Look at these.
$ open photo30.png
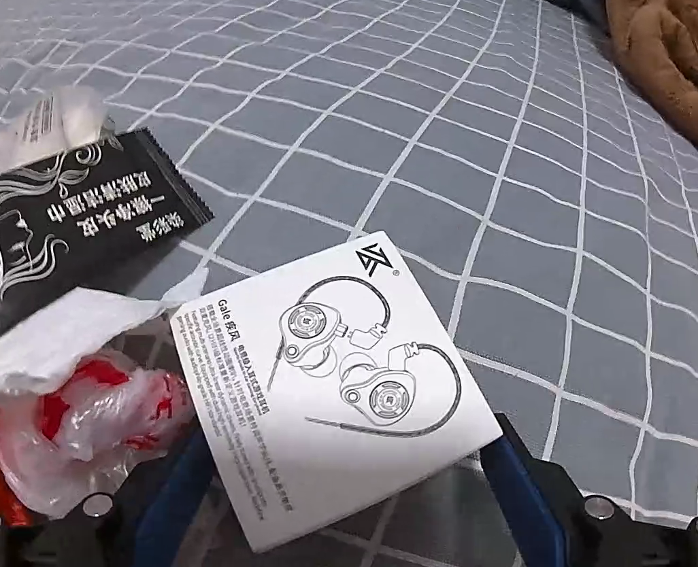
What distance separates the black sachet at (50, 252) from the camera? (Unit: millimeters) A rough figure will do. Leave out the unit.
118

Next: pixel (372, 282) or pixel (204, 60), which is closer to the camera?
pixel (372, 282)

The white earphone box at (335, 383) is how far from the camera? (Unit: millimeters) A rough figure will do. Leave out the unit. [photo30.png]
102

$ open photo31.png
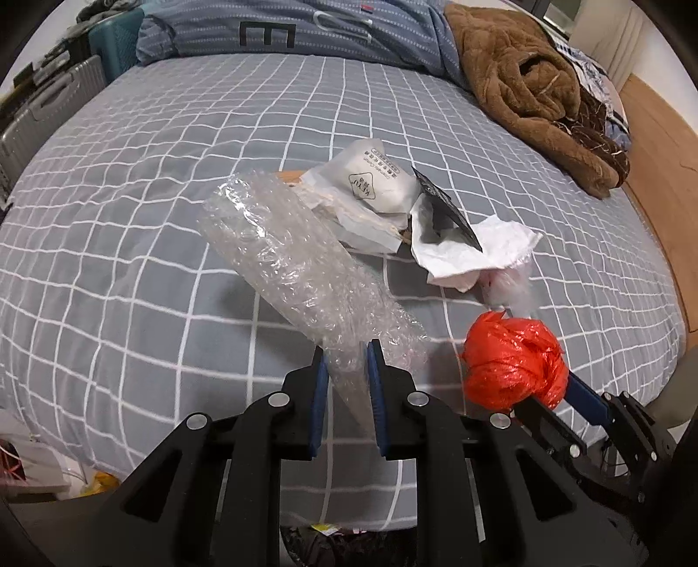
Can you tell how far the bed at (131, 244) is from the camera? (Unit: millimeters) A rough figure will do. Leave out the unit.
177

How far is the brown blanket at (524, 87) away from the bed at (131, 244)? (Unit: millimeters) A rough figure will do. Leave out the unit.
819

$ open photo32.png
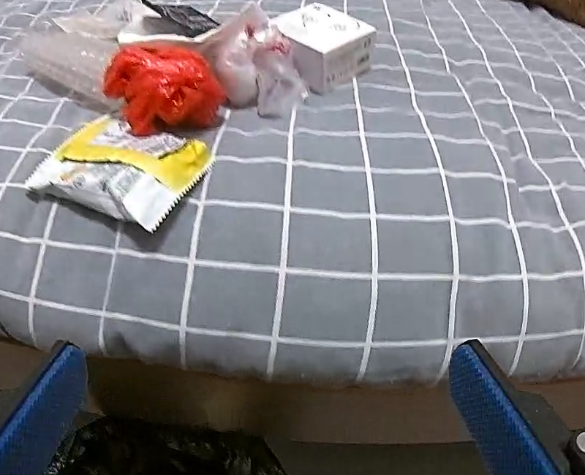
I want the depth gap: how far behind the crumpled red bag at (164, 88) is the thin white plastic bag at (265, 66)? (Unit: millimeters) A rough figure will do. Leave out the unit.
53

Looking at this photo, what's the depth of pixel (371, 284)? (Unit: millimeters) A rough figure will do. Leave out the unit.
240

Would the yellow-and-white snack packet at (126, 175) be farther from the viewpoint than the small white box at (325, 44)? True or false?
false

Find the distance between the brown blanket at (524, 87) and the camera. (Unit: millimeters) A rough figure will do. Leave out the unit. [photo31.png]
419

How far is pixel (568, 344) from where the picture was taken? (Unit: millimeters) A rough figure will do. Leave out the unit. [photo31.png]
208

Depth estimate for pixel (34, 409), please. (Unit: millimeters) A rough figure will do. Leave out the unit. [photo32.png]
77

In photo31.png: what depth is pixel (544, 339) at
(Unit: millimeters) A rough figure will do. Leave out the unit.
126

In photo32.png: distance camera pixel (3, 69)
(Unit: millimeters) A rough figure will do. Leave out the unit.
369

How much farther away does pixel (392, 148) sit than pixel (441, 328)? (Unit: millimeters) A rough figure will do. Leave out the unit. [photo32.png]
55

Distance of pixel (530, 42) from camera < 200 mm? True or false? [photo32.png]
false

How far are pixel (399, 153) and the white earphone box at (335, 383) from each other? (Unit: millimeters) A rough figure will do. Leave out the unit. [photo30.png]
144

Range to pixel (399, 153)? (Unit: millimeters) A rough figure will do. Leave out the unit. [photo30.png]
209

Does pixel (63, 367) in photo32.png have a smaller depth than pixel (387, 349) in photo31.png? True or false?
true

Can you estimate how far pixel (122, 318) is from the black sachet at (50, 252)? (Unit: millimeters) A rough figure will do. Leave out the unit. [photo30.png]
51

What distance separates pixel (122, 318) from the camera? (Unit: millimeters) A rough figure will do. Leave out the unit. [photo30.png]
99

